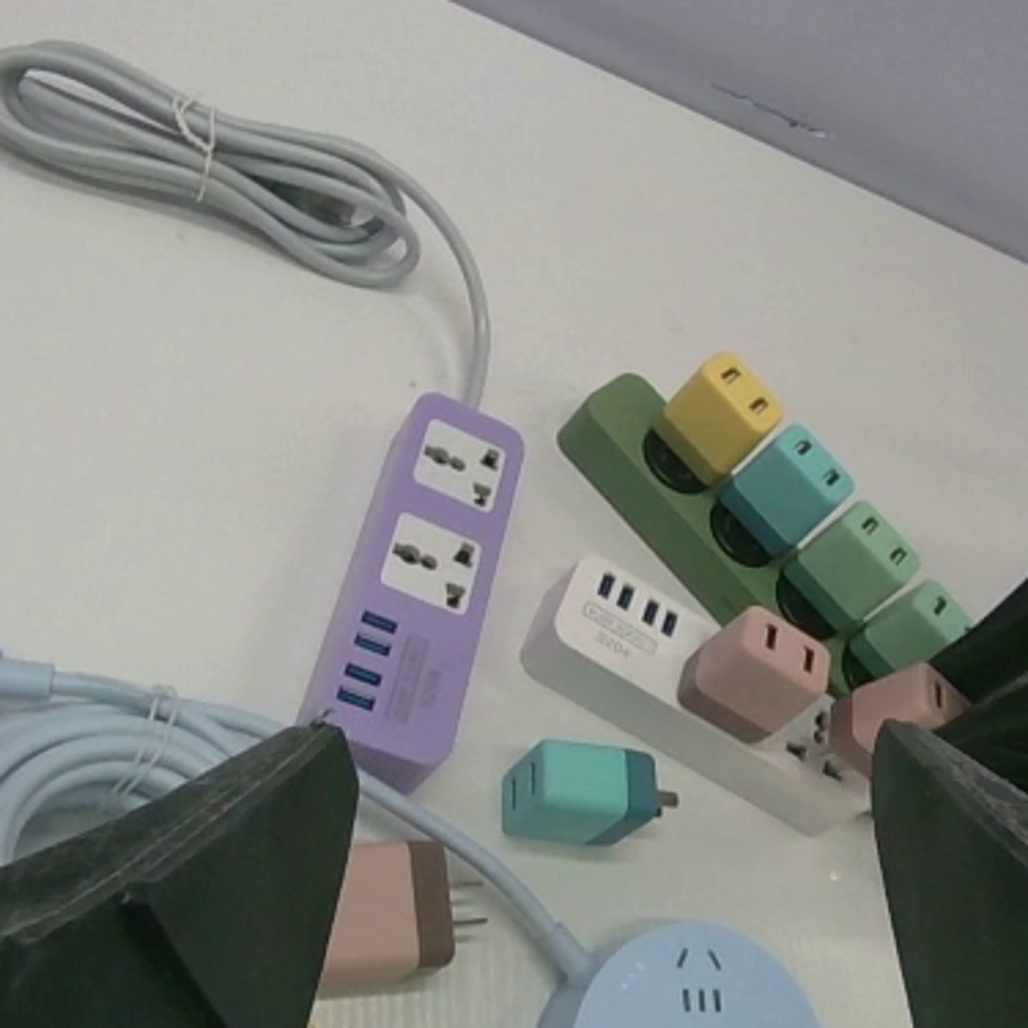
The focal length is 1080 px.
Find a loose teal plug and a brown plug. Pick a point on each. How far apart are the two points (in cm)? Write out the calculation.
Loose teal plug: pixel (588, 790), depth ~ 37.5 cm
Brown plug: pixel (401, 911), depth ~ 33.5 cm
Difference across the image ~ 6.5 cm
Depth difference = 37.5 - 33.5 = 4.0 cm
Straight-line distance = sqrt(difference across the image**2 + depth difference**2) = sqrt(6.5**2 + 4.0**2) = 7.6 cm
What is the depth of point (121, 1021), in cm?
8.4
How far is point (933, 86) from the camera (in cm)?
73.8
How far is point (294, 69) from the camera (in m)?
0.52
